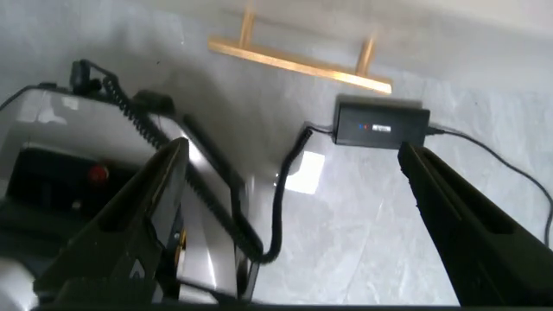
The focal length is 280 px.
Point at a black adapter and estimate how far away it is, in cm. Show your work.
Pixel: (377, 122)
Edges: (334, 119), (427, 127)
Apparent span = √((427 - 334)² + (127 - 119)²) = 93 px
Physical span ≈ 22.1 cm
Depth = focal length · physical span / apparent span = 280 · 22.1 / 93 = 66.5 cm
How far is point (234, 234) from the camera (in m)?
0.50
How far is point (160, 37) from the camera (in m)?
0.64
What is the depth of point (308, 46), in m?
0.64
